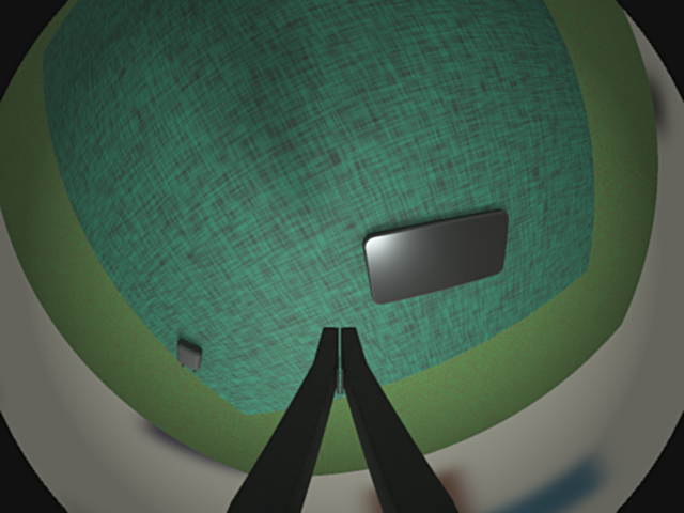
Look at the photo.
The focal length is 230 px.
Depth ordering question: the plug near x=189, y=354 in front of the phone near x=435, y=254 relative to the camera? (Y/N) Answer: N.
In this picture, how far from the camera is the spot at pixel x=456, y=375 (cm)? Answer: 167.6
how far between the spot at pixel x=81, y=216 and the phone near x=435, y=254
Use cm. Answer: 40.9
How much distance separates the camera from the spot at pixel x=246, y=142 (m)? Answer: 0.152
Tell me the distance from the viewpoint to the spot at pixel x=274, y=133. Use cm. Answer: 15.1
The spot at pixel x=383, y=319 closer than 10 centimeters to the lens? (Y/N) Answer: N.
